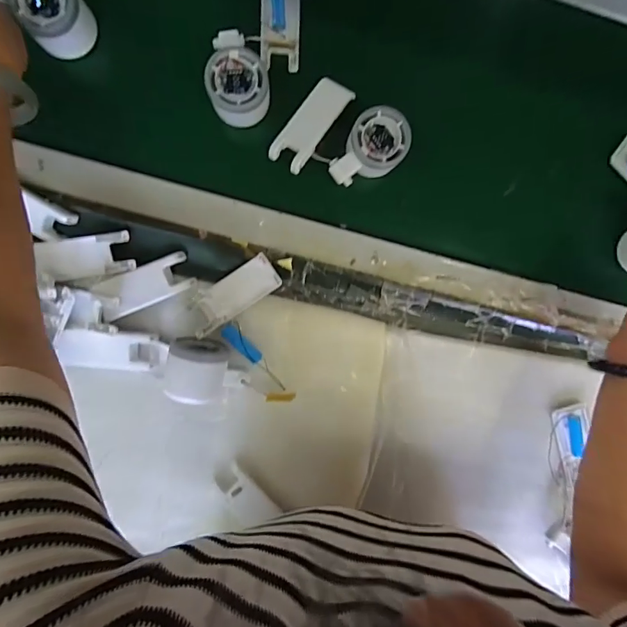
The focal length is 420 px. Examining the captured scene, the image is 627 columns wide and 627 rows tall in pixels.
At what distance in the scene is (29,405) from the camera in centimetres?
23.2

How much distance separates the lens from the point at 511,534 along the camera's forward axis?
0.518 meters

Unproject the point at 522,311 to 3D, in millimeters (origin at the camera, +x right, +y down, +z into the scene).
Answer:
(240, -3, 476)

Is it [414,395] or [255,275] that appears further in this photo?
[414,395]

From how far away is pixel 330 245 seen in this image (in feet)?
1.531

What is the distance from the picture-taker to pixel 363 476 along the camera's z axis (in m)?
0.489

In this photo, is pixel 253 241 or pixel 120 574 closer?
pixel 120 574

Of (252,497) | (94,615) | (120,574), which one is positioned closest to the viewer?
(94,615)

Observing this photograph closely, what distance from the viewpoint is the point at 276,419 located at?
47.4 centimetres

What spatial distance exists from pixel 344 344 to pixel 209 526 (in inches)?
9.61

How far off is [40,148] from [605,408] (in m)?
0.615

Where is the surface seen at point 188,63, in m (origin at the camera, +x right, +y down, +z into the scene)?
(-0.139, -0.280, 0.471)

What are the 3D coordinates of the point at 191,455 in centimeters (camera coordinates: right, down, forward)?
(-13.4, 15.7, 47.7)

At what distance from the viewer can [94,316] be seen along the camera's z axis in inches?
17.06

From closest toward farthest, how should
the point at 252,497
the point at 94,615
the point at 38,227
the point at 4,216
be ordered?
the point at 94,615 → the point at 4,216 → the point at 38,227 → the point at 252,497

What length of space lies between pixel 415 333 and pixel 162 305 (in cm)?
27.9

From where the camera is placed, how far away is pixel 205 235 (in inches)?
18.07

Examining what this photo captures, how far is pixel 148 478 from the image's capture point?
47.7 cm

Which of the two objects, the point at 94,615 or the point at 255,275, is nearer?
the point at 94,615

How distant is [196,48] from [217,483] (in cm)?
48.1

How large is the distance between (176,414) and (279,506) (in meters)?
0.152

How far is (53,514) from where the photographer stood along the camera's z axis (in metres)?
0.209

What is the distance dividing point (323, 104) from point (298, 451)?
0.376 meters
